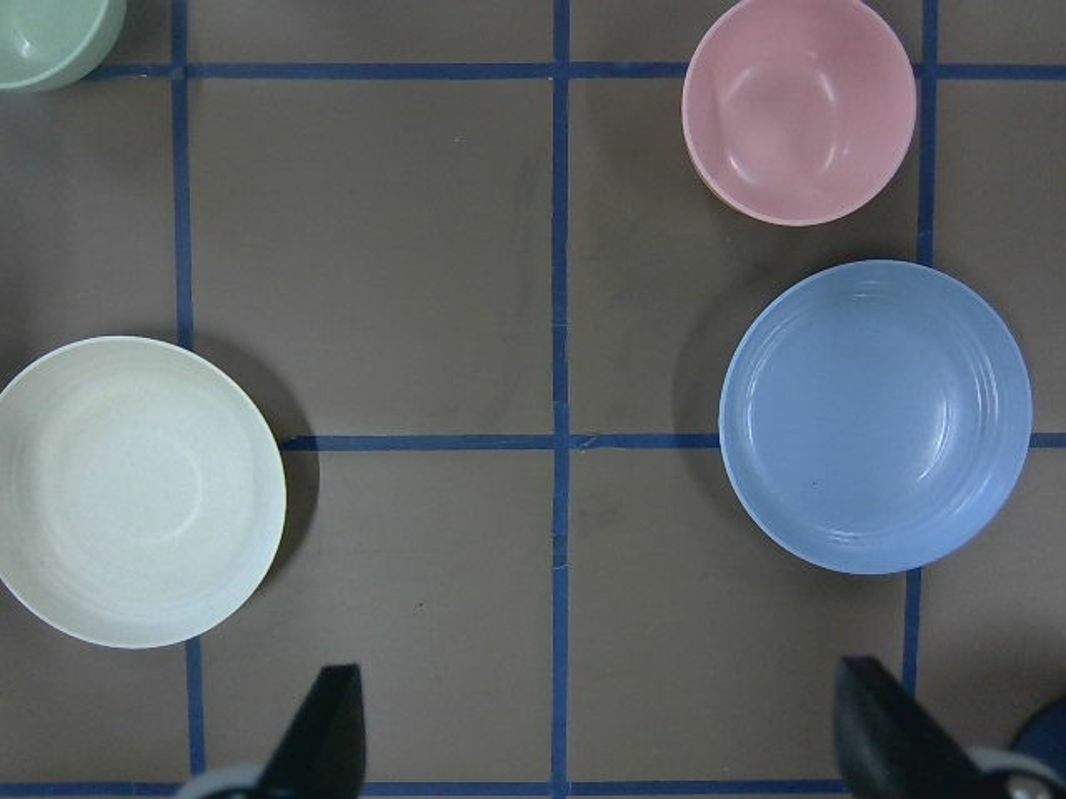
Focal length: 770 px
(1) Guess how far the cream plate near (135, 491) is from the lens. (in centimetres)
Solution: 50.9
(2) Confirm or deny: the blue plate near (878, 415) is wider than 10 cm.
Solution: Yes
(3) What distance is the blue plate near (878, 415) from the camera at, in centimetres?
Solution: 51.1
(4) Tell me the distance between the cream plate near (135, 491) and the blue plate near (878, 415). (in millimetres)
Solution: 492
